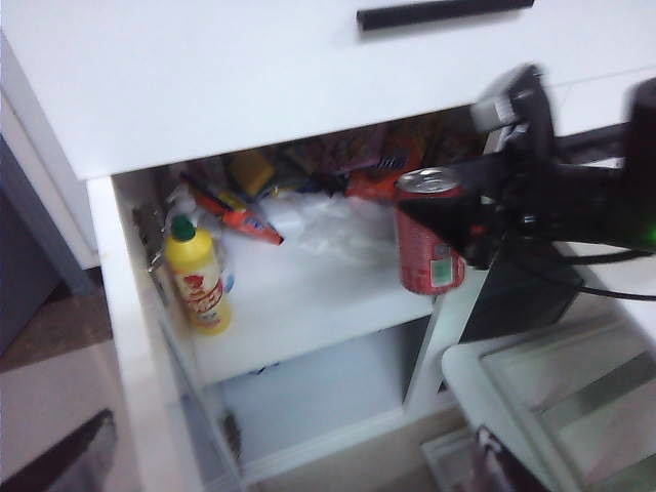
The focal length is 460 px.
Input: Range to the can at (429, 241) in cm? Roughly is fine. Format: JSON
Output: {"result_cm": 40}
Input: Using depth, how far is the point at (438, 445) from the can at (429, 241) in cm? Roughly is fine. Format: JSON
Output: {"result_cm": 85}
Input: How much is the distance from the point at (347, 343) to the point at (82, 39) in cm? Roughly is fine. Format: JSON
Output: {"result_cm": 98}
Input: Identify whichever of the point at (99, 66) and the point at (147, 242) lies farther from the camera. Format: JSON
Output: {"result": "point at (147, 242)"}
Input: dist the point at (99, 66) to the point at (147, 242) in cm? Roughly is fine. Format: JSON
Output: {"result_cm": 20}
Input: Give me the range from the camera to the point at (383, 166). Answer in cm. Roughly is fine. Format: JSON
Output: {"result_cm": 85}
